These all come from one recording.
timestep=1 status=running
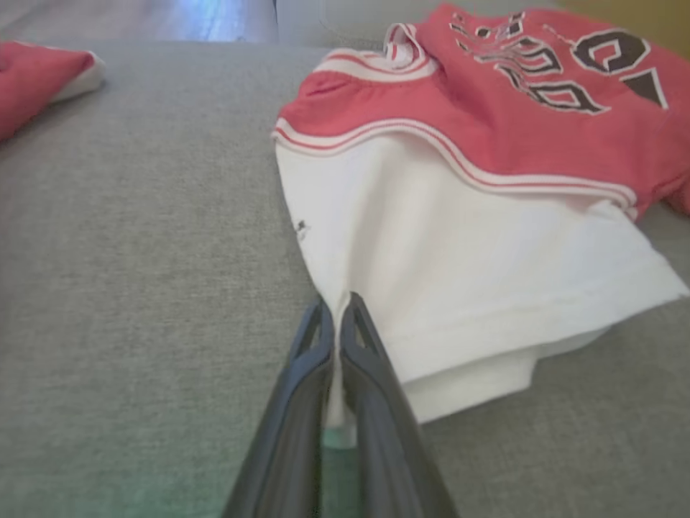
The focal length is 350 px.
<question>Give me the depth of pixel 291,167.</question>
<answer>Seen from the camera, pixel 291,167 lies at a depth of 15.2 centimeters.</answer>
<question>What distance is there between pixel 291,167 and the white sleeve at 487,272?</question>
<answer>Straight-line distance, pixel 291,167 to the white sleeve at 487,272: 8.9 centimeters.</answer>
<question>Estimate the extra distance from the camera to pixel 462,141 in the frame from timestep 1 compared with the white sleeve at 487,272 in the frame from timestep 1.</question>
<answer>The camera's distance to pixel 462,141 in the frame from timestep 1 is greater than its distance to the white sleeve at 487,272 in the frame from timestep 1 by 3.9 centimeters.</answer>
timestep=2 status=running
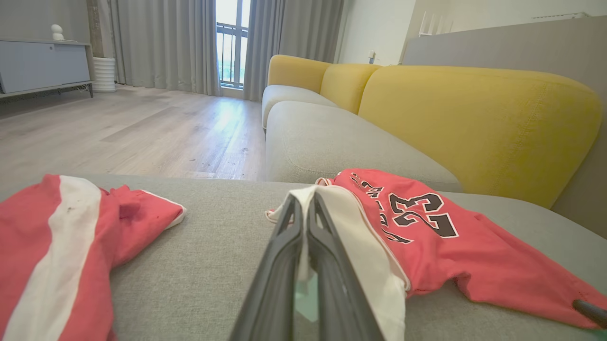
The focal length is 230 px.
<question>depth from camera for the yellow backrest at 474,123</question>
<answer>Along the camera's viewing axis, the yellow backrest at 474,123 is 72.4 centimeters out.</answer>
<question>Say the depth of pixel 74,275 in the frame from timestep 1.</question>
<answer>Along the camera's viewing axis, pixel 74,275 in the frame from timestep 1 is 11.0 centimeters out.</answer>
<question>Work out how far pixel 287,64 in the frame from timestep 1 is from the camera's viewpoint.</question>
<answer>In camera coordinates, pixel 287,64 in the frame from timestep 1 has a depth of 24.5 centimeters.</answer>
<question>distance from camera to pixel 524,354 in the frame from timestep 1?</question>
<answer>The distance between the lens and pixel 524,354 in the frame from timestep 1 is 10.9 centimeters.</answer>
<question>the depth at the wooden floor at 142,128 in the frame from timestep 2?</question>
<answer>The wooden floor at 142,128 in the frame from timestep 2 appears at a camera distance of 164.5 centimeters.</answer>
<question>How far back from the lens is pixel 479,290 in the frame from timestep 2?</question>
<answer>Pixel 479,290 in the frame from timestep 2 lies at roughly 22.0 centimeters from the camera.</answer>
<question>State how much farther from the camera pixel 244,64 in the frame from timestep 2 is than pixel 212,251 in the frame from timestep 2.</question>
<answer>The extra depth of pixel 244,64 in the frame from timestep 2 over pixel 212,251 in the frame from timestep 2 is 301.0 centimeters.</answer>
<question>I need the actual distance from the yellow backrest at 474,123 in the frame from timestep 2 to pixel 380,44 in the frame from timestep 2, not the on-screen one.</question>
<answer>A string stretched from the yellow backrest at 474,123 in the frame from timestep 2 to pixel 380,44 in the frame from timestep 2 would measure 163.7 centimeters.</answer>
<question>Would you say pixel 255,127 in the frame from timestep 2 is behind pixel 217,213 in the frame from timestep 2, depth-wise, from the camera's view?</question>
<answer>yes</answer>
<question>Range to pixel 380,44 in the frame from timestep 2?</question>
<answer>In camera coordinates, pixel 380,44 in the frame from timestep 2 has a depth of 200.3 centimeters.</answer>
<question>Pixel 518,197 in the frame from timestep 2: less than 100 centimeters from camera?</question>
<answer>yes</answer>
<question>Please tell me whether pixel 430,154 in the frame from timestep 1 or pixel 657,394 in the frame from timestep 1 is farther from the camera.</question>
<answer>When pixel 430,154 in the frame from timestep 1 and pixel 657,394 in the frame from timestep 1 are compared by camera distance, the farther is pixel 430,154 in the frame from timestep 1.</answer>
